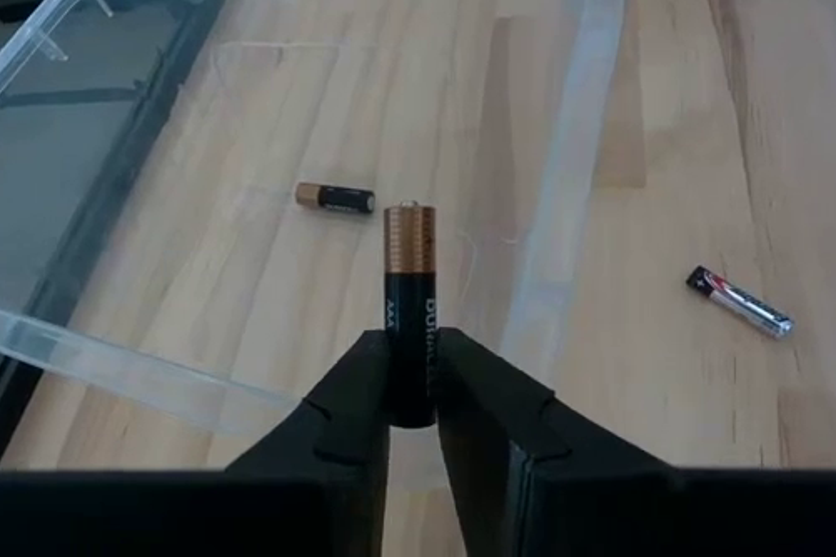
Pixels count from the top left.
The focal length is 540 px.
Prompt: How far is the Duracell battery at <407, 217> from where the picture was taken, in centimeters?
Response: 10.2 cm

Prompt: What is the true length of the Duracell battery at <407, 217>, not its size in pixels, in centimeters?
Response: 4.3 cm

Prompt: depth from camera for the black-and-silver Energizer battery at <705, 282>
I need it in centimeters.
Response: 25.1 cm

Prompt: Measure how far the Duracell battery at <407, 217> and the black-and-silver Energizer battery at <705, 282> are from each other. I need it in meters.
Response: 0.215 m

